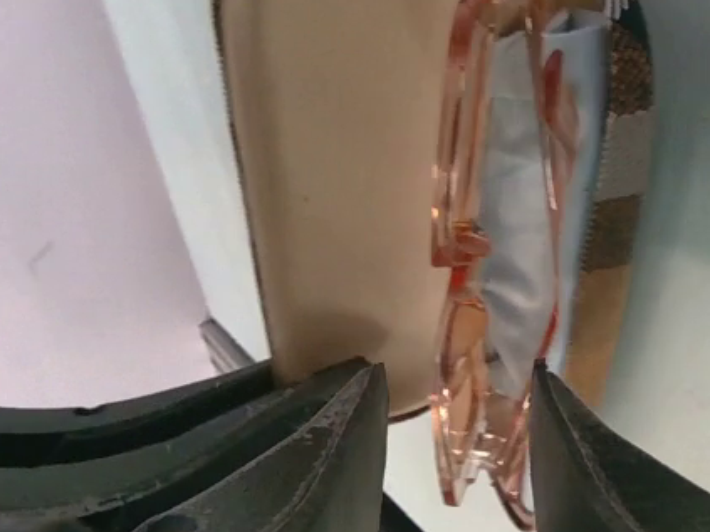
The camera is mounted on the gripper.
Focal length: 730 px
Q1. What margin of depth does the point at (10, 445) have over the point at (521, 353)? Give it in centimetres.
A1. 4.5 cm

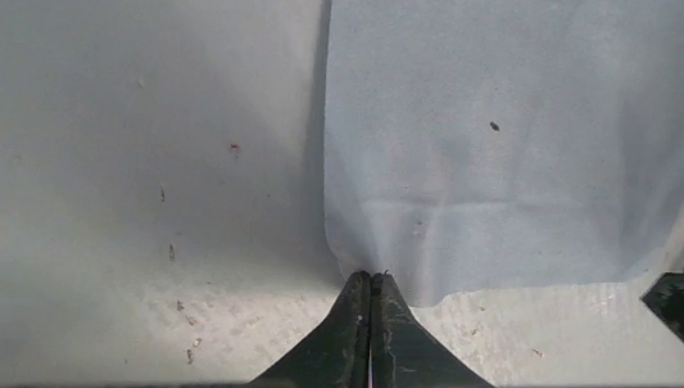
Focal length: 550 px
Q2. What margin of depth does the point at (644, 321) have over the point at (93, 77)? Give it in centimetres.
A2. 9.6 cm

